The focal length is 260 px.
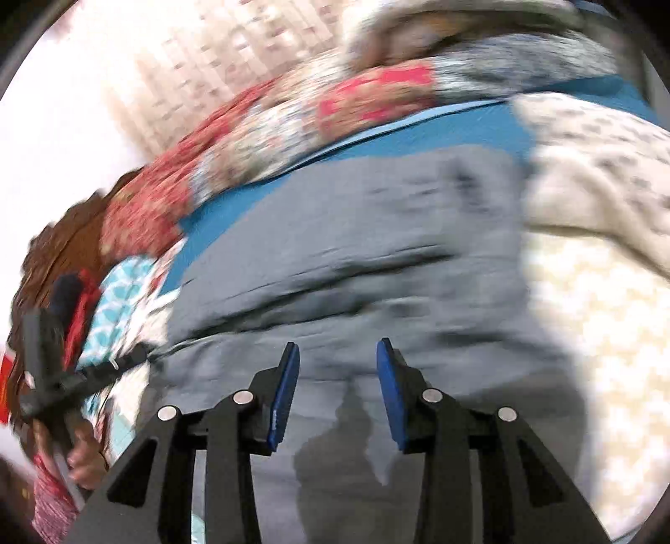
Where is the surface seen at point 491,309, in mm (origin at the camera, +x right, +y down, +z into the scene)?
(88, 13, 127)

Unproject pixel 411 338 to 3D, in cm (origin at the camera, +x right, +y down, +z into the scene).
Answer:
(4.5, 3.2, 14.8)

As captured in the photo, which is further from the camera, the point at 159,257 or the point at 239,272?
the point at 159,257

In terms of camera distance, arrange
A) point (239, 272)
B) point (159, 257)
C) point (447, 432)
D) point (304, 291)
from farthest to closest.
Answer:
point (159, 257) → point (239, 272) → point (304, 291) → point (447, 432)

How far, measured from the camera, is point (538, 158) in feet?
0.51

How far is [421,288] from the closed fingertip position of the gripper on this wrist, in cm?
6.8

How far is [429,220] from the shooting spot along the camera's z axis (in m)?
0.16

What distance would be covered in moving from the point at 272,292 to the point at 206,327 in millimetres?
108

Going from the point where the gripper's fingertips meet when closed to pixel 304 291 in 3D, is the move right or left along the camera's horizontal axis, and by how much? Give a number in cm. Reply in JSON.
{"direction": "left", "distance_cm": 2.5}

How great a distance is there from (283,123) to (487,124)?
41.4 centimetres

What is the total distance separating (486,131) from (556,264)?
0.26m

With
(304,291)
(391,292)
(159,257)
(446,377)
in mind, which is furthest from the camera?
(159,257)

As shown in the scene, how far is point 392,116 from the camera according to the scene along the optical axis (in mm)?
401

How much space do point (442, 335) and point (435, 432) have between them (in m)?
0.09

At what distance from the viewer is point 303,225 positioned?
223 mm

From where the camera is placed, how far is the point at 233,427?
0.06 m

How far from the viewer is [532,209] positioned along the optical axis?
15.8 cm

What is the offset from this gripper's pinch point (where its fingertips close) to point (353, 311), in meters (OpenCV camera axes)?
(0.011, -0.018, 0.052)

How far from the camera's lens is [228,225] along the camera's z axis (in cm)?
54.7

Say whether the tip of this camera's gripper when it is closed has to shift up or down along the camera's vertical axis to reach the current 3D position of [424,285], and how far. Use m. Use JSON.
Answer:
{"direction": "up", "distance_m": 0.037}

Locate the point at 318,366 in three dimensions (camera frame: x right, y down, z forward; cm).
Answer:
(-1.2, 5.4, 16.5)

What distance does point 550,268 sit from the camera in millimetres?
151

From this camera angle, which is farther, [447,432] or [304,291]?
[304,291]

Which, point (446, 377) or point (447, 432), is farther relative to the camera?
point (446, 377)

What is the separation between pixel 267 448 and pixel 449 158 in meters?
0.23

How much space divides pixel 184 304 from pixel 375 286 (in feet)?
0.89

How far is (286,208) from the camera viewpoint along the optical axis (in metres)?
0.28
